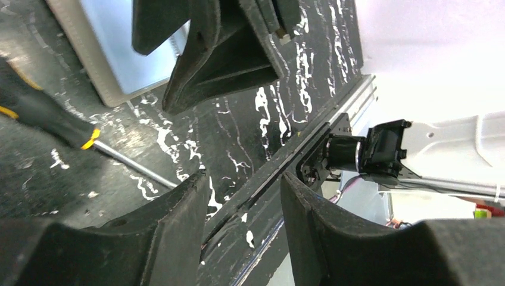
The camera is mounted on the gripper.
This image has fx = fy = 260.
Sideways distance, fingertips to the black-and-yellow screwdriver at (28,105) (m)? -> 0.125 to the left
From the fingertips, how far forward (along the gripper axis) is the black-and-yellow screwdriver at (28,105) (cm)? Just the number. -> 3.0
